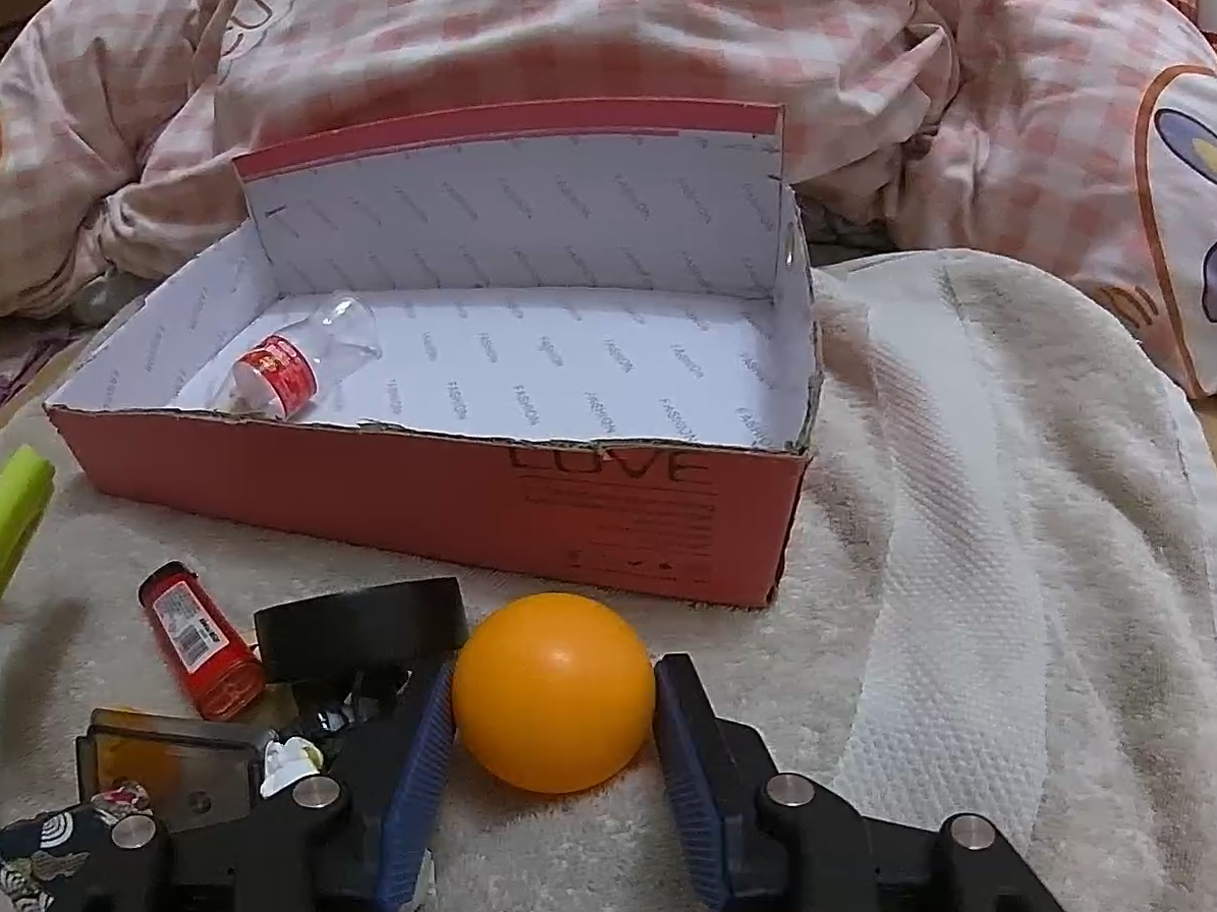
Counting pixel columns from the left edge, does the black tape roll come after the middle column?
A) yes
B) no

B) no

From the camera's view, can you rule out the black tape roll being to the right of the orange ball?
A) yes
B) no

A) yes

